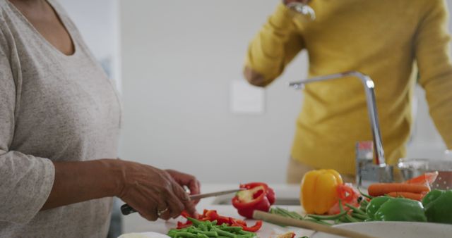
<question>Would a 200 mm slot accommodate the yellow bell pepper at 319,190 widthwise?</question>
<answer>yep</answer>
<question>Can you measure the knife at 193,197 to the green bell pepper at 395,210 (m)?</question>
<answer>0.482 m</answer>
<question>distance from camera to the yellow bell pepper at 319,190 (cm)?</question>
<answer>156.3 cm</answer>
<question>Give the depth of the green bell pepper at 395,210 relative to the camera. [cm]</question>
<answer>120.3 cm</answer>
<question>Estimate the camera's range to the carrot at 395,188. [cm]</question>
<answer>143.8 cm</answer>
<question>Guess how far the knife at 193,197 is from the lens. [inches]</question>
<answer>61.1 in</answer>
